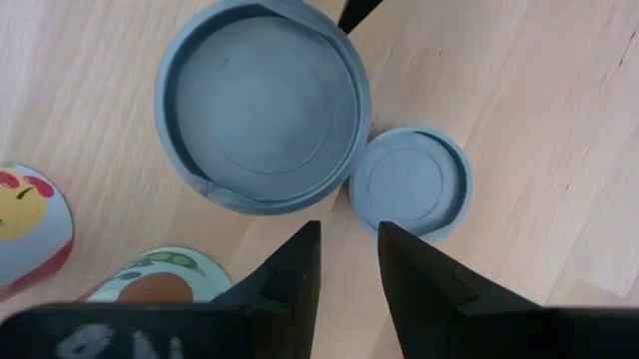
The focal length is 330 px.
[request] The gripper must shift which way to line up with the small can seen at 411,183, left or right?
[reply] right
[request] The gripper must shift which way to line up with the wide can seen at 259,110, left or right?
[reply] left
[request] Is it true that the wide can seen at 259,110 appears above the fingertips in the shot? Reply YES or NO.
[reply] YES.
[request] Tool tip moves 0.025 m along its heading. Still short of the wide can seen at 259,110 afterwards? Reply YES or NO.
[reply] NO.
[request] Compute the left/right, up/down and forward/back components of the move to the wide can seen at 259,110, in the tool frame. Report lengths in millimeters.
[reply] 30 left, 40 up, 10 forward
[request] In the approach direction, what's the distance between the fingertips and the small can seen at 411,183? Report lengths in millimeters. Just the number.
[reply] 70
